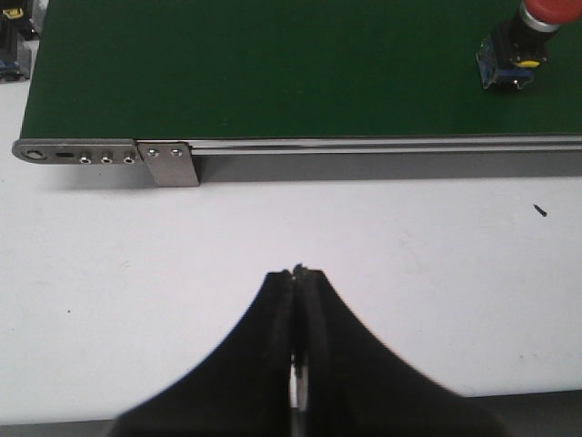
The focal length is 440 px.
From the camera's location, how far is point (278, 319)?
93 millimetres

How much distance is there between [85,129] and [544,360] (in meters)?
0.357

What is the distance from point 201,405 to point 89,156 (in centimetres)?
27.5

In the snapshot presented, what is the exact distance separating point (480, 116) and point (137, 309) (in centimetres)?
27.9

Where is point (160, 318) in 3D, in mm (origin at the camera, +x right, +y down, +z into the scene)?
(-93, 85, 318)

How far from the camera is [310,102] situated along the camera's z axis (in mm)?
316

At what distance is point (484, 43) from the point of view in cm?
32.3

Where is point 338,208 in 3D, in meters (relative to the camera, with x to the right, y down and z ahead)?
(0.038, 0.009, 0.360)

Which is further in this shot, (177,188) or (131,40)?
(177,188)

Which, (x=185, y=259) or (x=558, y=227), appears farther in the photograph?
(x=558, y=227)

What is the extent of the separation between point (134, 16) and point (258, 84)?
0.110 meters

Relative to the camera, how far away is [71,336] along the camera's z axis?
31.0cm

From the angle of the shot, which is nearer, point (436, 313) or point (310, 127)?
point (310, 127)

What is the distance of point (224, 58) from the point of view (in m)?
0.326

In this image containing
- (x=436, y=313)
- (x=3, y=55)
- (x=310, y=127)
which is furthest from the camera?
(x=3, y=55)

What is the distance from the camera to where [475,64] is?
0.336 m

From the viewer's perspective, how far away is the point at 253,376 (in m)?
0.068

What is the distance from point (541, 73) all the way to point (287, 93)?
7.51 inches

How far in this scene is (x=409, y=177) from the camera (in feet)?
1.229

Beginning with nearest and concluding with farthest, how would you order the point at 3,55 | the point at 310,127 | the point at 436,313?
1. the point at 310,127
2. the point at 436,313
3. the point at 3,55

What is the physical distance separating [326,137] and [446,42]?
0.128 meters

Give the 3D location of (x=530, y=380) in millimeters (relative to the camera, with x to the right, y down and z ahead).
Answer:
(168, 128, 316)

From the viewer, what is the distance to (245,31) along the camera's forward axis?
33.6cm
